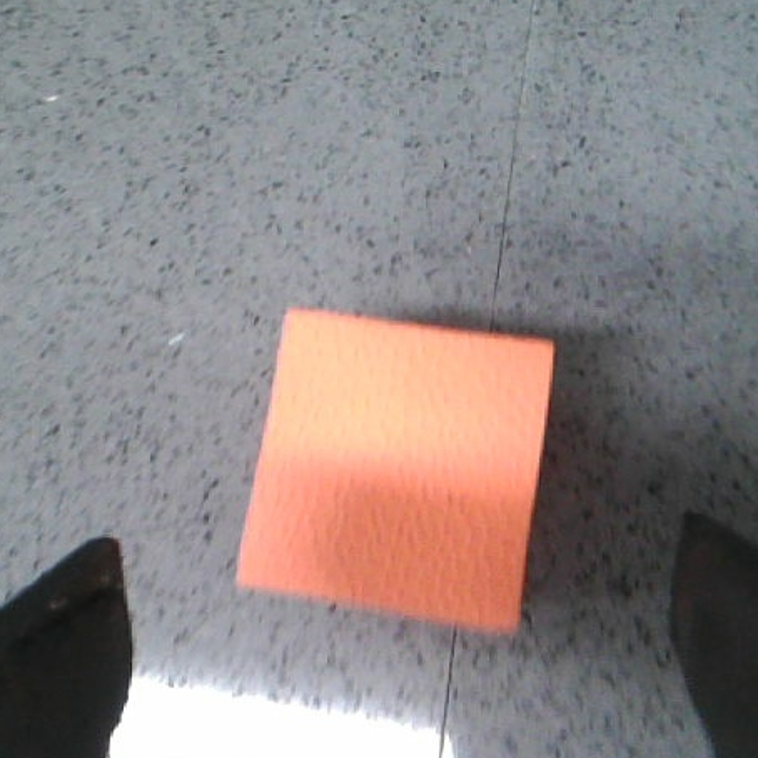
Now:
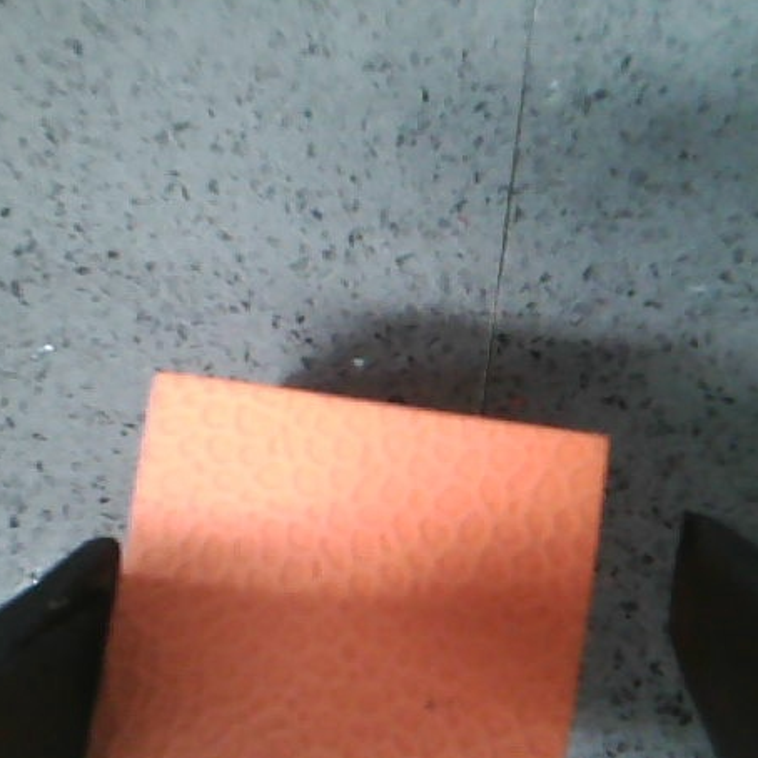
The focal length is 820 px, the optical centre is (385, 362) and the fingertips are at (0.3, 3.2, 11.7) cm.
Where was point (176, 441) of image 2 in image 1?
[299, 351]
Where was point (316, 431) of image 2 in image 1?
[382, 344]
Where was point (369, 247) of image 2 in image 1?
[406, 265]
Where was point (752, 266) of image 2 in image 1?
[668, 278]
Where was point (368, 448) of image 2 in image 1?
[413, 353]
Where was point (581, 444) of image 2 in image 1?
[538, 346]
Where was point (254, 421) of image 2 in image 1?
[346, 338]
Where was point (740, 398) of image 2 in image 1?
[660, 368]
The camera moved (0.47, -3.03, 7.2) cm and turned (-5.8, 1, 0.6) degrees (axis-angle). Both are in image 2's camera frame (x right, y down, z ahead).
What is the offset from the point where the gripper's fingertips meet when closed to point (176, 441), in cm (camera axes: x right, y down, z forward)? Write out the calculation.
Same point in image 1: (299, 351)
Lens distortion: small
Corrected for the turn = (299, 351) rotated by (5.8, -1, -0.6) degrees = (283, 268)
Disparity in y = 268 - 441 = -173 px
Pixels from centre = 268 - 362 = -94 px
Depth = (focal length · move down - pixels from centre · move ahead) / disparity = (820 · (-3.03) - (-94) · 7.2) / (-173) = (-2484.6 - (-676.8)) / (-173) = -1807.8 / (-173) = 10.4 cm
Right of the camera = (x - centre x) · depth / focal length = (176 - 385) · 10.4 / 820 = -2.7 cm
Down from the camera = (y - centre y) · depth / focal length = (441 - 362) · 10.4 / 820 = 1.0 cm
Offset = (right, down, depth) - fingertips = (-2.7, 1.0, 10.4) - (0.3, 3.2, 11.7) = (-3.0, -2.2, -1.3) cm
Between the fingers? no
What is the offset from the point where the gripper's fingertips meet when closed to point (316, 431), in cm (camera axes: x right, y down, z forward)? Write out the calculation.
Same point in image 1: (382, 344)
Lens distortion: small
Corrected for the turn = (382, 344) rotated by (5.8, -1, -0.6) degrees = (367, 261)
Disparity in y = 261 - 431 = -170 px
Pixels from centre = 261 - 362 = -101 px
Depth = (focal length · move down - pixels from centre · move ahead) / disparity = (820 · (-3.03) - (-101) · 7.2) / (-170) = (-2484.6 - (-727.2)) / (-170) = -1757.4 / (-170) = 10.3 cm
Right of the camera = (x - centre x) · depth / focal length = (316 - 385) · 10.3 / 820 = -0.9 cm
Down from the camera = (y - centre y) · depth / focal length = (431 - 362) · 10.3 / 820 = 0.9 cm
Offset = (right, down, depth) - fingertips = (-0.9, 0.9, 10.3) - (0.3, 3.2, 11.7) = (-1.2, -2.3, -1.4) cm
Between the fingers? no
